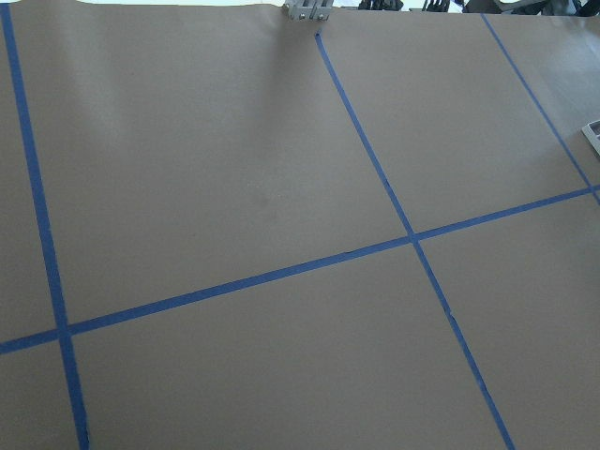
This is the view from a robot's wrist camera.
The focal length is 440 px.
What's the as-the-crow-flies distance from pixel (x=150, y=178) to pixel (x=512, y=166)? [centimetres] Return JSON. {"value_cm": 54.1}
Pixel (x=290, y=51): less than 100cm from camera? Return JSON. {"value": true}
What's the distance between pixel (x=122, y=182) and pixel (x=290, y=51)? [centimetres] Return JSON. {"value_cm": 31.8}
